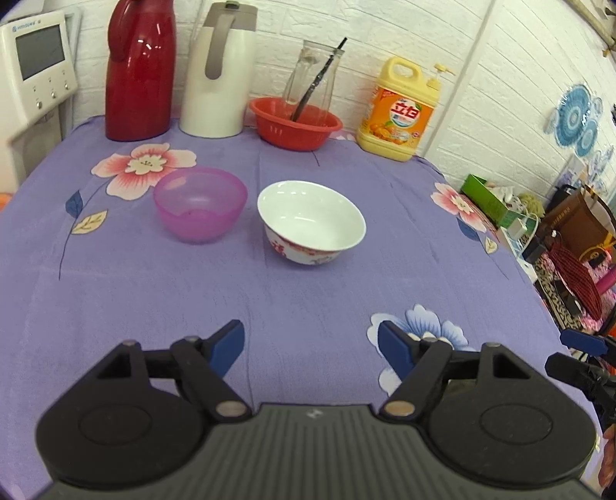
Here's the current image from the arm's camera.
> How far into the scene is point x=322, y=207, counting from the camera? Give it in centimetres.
33.2 cm
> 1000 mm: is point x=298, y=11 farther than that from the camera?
no
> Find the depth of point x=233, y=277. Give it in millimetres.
265 mm
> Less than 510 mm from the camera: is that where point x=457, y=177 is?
no
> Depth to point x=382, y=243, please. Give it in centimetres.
37.5 cm
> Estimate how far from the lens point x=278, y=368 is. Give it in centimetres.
21.5 cm
